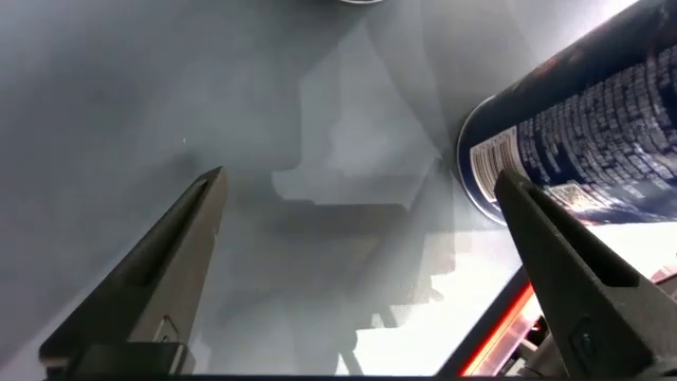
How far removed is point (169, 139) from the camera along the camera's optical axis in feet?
0.548

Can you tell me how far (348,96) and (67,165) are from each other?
0.138 m

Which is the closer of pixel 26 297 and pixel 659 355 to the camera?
pixel 659 355

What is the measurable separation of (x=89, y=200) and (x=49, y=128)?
0.134ft

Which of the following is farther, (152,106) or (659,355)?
(152,106)

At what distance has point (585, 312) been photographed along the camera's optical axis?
79 mm

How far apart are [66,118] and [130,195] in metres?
0.050

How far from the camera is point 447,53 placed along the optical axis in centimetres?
18.1

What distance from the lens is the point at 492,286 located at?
16.5 centimetres

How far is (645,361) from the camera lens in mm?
63

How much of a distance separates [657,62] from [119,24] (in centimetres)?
21.2

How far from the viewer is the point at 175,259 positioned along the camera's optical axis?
0.281 ft

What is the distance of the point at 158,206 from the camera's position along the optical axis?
0.533ft

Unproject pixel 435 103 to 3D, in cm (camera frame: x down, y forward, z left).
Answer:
(-4.8, 17.7, -5.0)

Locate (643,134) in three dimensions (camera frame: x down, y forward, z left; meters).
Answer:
(-0.014, 0.078, -0.070)

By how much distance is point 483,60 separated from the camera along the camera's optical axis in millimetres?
182

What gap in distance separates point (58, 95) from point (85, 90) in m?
0.012

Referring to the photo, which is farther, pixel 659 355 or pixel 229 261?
pixel 229 261

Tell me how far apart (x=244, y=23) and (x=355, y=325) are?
159 millimetres

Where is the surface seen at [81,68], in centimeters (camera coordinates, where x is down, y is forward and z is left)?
(-6.3, 16.9, 12.5)

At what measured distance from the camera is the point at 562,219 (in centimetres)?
9.7
